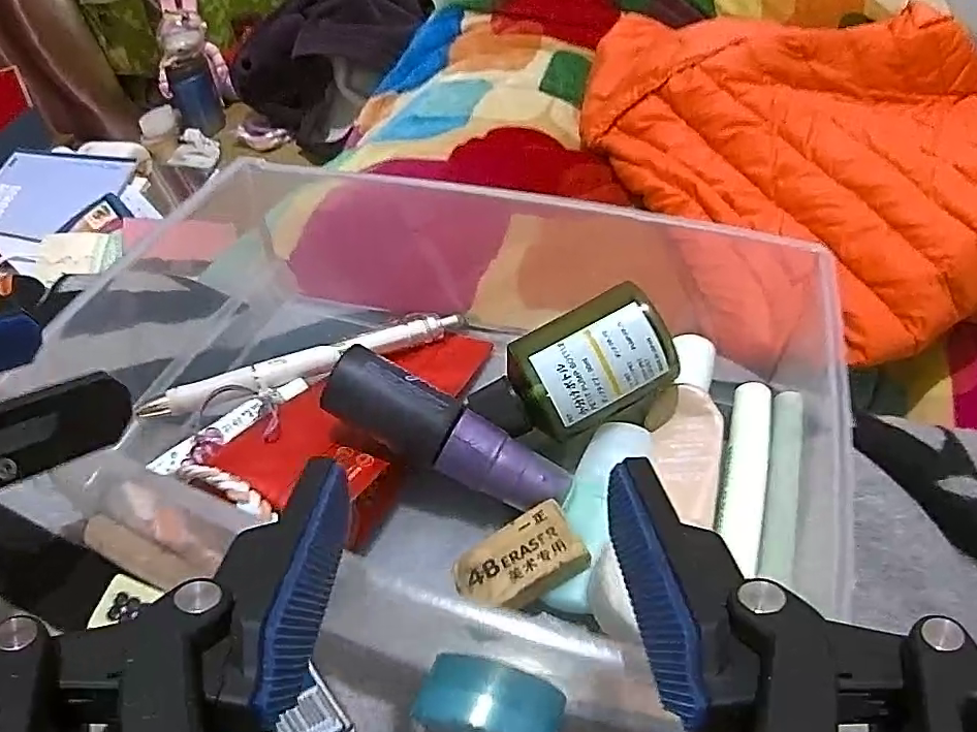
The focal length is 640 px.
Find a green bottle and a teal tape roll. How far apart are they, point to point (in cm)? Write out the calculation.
Green bottle: at (594, 356), depth ≈ 21.3 cm
Teal tape roll: at (485, 702), depth ≈ 13.8 cm
Offset in the image plane ≈ 9.0 cm
Depth offset = 21.3 − 13.8 = 7.5 cm
Total distance = √(offset in the image plane² + depth offset²) = √(9.0² + 7.5²) = 11.7 cm
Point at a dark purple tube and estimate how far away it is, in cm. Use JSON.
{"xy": [443, 434], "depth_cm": 20.2}
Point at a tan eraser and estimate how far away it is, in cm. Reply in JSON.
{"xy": [522, 563], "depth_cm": 18.3}
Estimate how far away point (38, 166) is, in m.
0.785
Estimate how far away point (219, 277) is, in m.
0.278
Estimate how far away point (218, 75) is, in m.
1.060
